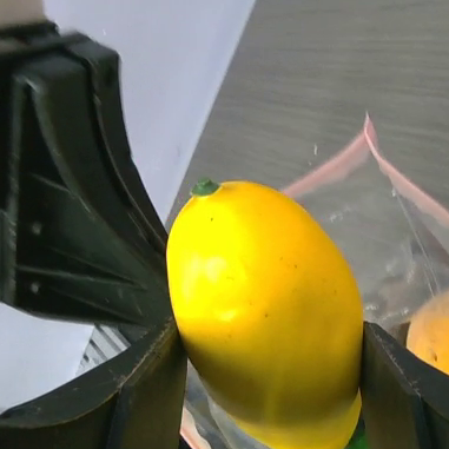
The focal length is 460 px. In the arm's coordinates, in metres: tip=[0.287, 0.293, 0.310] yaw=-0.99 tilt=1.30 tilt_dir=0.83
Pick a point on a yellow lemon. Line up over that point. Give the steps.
Yellow lemon: pixel (265, 315)
Where the gripper would land: (276, 333)
Offset right in the picture ≈ 0.020 m, after correcting for the viewing angle (in raw pixels, the point is left of the landing spot)
Offset up in the picture ≈ -0.002 m
Picture right, in the arm's axes = (cos(yaw), sin(yaw)) = (cos(-0.99), sin(-0.99)) = (0.549, -0.836)
Picture up, in the arm's axes = (-sin(yaw), cos(yaw)) = (0.836, 0.549)
Move = offset right * picture right + offset up * picture up = 0.020 * (0.549, -0.836) + (-0.002) * (0.836, 0.549) = (0.009, -0.018) m
Target = tip + move = (0.287, 0.293) + (0.009, -0.018) = (0.296, 0.275) m
Distance to move = sqrt(0.009^2 + (-0.018)^2) = 0.02012 m
Lined up before moving (within 0.02 m)? 0.02012 >= 0.02, so no
